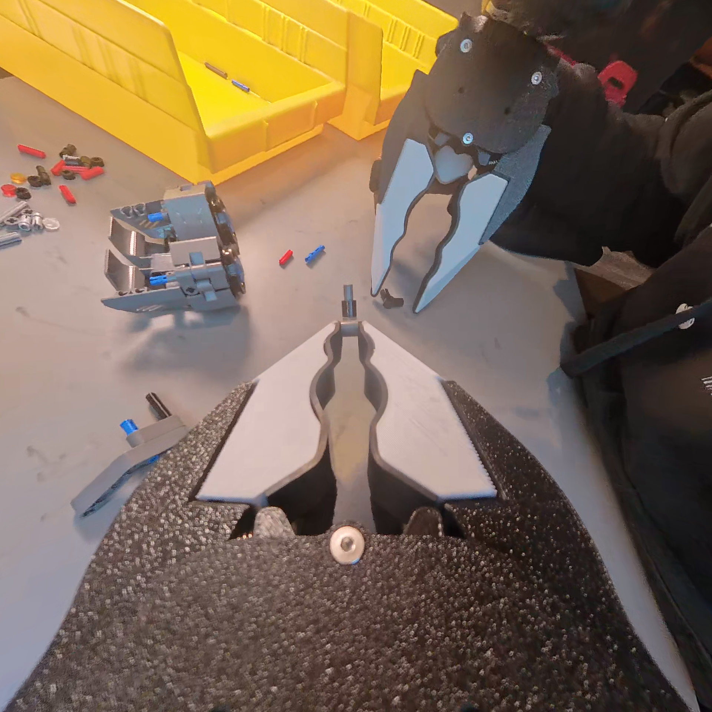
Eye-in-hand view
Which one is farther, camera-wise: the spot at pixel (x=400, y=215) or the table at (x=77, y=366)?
The spot at pixel (x=400, y=215), by depth.
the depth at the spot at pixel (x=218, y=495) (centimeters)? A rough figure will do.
It's roughly 6 centimeters from the lens.
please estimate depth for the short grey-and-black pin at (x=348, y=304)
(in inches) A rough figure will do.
Somewhere near 6 inches.
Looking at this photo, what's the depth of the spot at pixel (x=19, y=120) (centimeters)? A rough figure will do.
I'd say 24 centimeters.
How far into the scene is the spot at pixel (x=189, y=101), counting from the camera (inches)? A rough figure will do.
Close to 8 inches.
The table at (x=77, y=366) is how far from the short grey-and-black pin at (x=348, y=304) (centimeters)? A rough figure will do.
approx 15 centimeters
